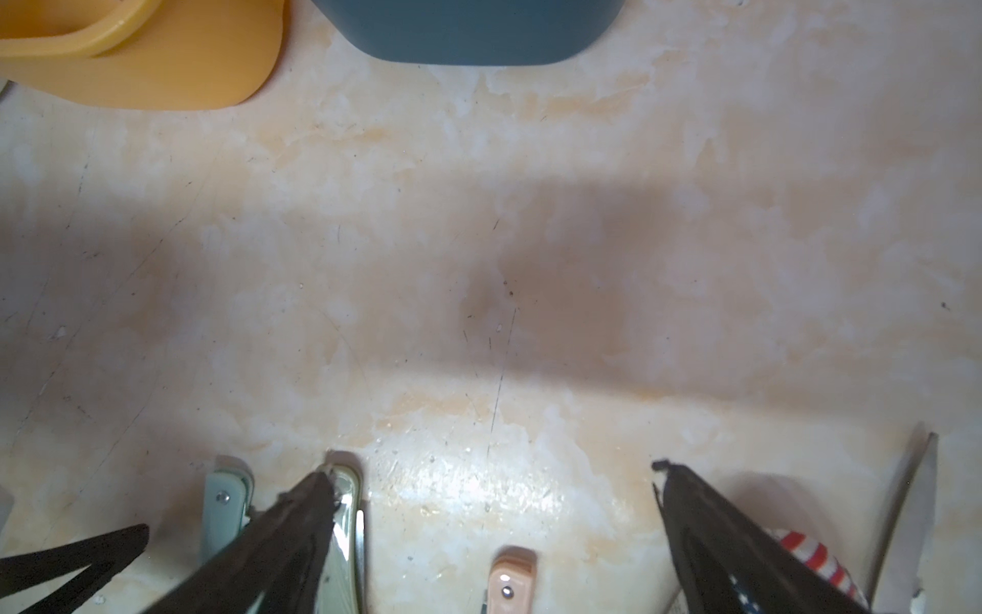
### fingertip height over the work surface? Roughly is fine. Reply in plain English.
I'd estimate 7 cm.

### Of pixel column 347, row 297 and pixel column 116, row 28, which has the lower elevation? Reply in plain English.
Pixel column 347, row 297 is lower.

